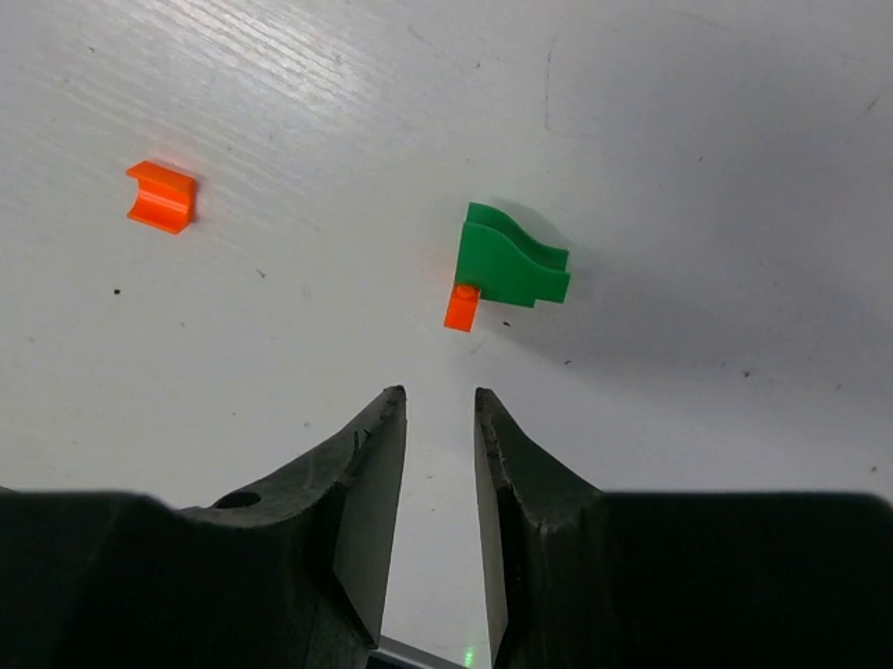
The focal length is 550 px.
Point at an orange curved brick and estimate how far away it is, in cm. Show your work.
Pixel: (165, 198)
Edges: (149, 223), (169, 168)
Apparent size = √((169 − 149)² + (223 − 168)²) = 59 px
Real size ≈ 1.8 cm
Depth = focal length × real size ÷ apparent size = 550 × 1.8 ÷ 59 = 16.8 cm
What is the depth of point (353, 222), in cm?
16.6
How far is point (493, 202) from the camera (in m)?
0.16
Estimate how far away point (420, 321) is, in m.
0.18
